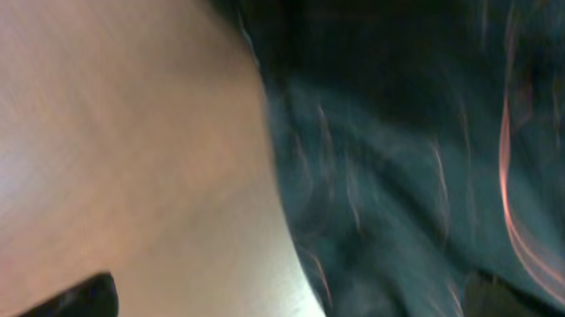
[request] Find the distance between point 75,108 and the camera.
A) 9.0cm B) 20.8cm C) 31.6cm D) 13.7cm
[reply] B
[request] What distance separates point 471,36 from the camera?
A) 15.2cm B) 25.5cm C) 9.1cm D) 42.8cm
[reply] A
[request] Point 217,210 and point 403,79: which one is nearer to the camera?
A) point 403,79 B) point 217,210
[reply] A
[request] Give me the range from the camera to point 170,244.
A) 11.6cm B) 20.6cm
[reply] B
